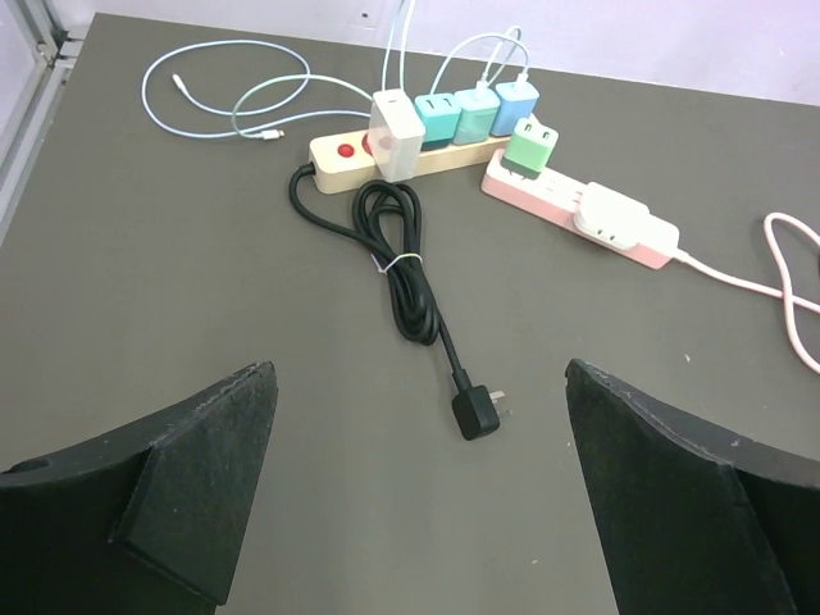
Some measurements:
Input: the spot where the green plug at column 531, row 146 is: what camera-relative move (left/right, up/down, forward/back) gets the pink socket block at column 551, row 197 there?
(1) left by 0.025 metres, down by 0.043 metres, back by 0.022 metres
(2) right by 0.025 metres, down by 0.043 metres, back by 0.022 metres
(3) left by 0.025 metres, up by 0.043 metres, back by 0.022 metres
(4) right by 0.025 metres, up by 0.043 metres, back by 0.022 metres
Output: 3
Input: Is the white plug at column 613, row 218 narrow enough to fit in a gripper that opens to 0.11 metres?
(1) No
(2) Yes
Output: 2
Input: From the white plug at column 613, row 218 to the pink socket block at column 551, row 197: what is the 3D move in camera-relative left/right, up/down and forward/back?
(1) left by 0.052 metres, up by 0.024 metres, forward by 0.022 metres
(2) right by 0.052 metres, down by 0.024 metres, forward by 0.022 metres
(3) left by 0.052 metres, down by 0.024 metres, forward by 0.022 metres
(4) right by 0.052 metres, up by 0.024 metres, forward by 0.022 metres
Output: 1
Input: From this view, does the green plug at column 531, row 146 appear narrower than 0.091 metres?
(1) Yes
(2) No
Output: 1
